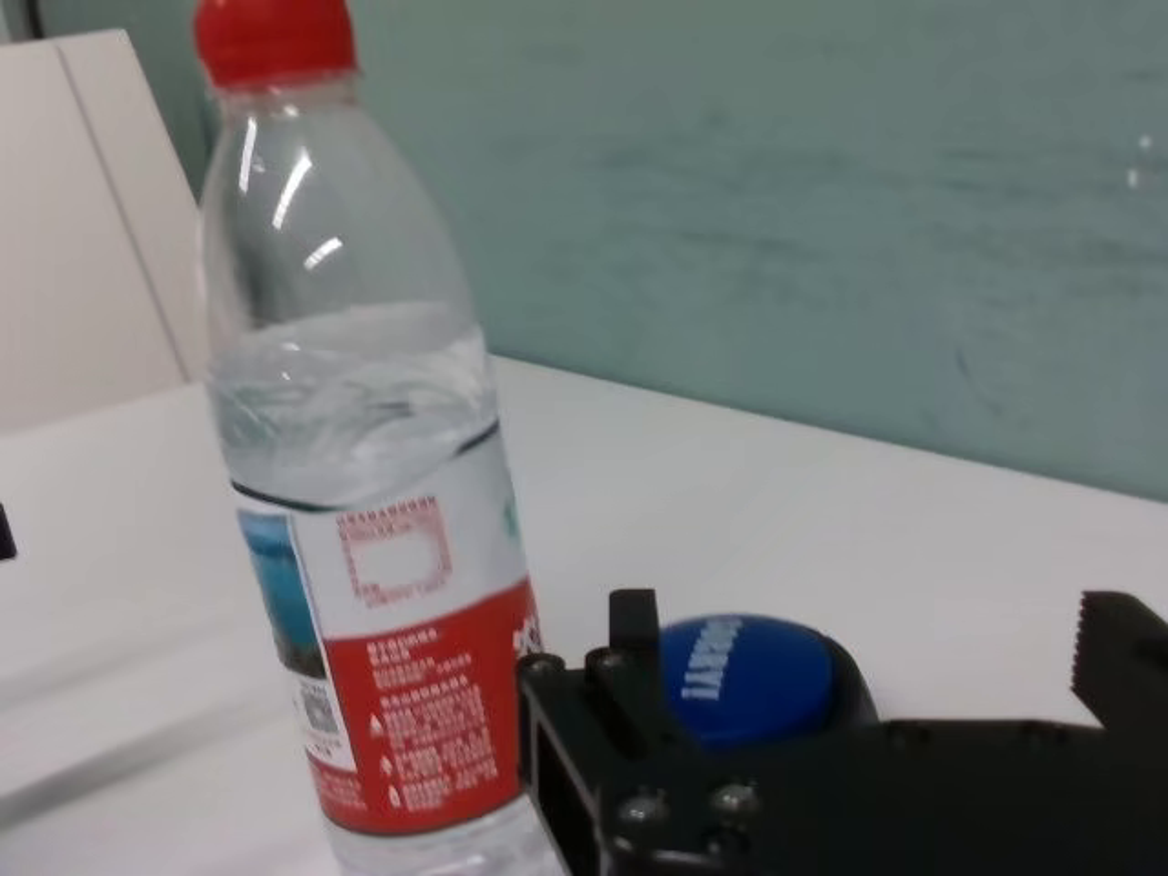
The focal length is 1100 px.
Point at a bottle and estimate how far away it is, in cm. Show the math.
Location: (351, 391)
Edges: (229, 467), (497, 411)
Span in the image = √((497 − 229)² + (467 − 411)²) = 274 px
True span ≈ 6.0 cm
Distance = focal length × true span / span in the image = 1100 × 6.0 / 274 = 24.1 cm
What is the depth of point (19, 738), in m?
0.41
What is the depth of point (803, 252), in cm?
55.9
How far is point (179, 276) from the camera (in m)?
1.12
